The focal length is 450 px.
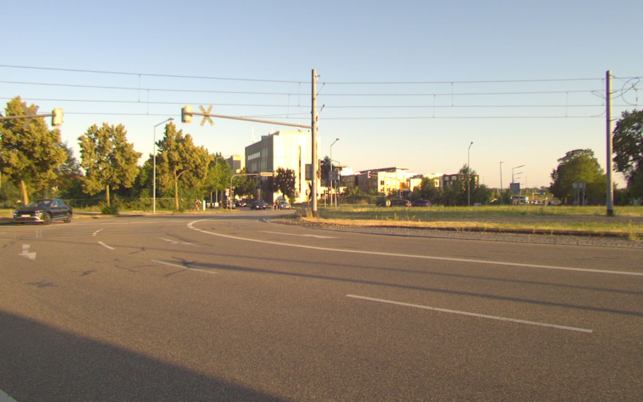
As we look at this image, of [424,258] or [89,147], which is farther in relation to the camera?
[89,147]

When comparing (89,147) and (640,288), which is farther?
(89,147)

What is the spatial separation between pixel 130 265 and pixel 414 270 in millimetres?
6189

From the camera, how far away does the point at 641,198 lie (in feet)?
254

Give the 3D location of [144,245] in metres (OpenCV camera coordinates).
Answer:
(-5.62, 1.37, 14.15)

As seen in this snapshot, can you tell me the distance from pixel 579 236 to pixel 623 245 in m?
1.88

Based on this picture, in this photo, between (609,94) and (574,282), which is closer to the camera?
(574,282)

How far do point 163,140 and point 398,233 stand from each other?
42.9 meters

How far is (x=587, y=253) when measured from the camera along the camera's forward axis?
440 inches

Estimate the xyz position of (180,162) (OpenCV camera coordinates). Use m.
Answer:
(-16.59, -4.35, 52.47)

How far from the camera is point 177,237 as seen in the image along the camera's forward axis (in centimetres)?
1719

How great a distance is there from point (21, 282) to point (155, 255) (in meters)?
3.87

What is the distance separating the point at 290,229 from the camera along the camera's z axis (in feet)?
66.7

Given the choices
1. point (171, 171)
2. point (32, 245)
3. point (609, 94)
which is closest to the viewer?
point (32, 245)

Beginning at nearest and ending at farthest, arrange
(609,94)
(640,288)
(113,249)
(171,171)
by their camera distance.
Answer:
(640,288) → (113,249) → (609,94) → (171,171)

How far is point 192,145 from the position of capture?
2196 inches

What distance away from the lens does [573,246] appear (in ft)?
40.8

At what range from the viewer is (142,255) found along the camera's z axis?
11.8 m

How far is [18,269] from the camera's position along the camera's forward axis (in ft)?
32.0

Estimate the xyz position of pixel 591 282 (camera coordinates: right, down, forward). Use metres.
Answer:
(4.51, 1.32, 7.81)

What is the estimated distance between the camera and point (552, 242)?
517 inches

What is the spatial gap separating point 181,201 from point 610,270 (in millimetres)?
58870

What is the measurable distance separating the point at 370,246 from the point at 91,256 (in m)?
7.61
